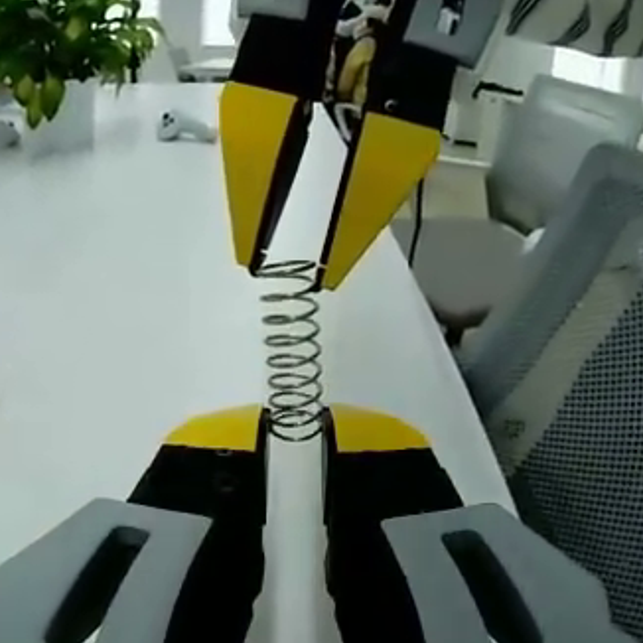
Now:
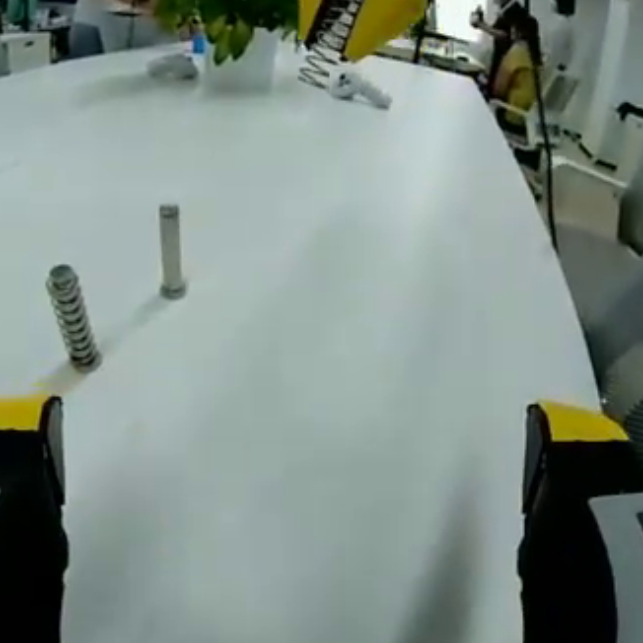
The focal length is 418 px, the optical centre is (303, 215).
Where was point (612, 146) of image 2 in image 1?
[468, 125]
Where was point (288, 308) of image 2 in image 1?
[98, 434]
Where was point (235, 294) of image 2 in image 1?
[40, 426]
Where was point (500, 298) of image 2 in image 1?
[352, 360]
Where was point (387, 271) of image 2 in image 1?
[209, 358]
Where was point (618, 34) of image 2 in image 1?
hidden
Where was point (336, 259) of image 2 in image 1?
[149, 355]
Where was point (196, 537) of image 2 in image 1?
out of view
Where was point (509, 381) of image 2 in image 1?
hidden
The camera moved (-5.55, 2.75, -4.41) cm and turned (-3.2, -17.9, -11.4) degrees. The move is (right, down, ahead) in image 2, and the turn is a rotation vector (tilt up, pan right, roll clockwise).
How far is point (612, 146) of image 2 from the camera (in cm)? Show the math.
In image 1: (468, 125)
Lens distortion: too large to triangulate
Depth: about 343.1 cm
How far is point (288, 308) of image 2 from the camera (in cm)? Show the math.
In image 1: (98, 434)
Lens distortion: too large to triangulate
Depth: about 24.9 cm
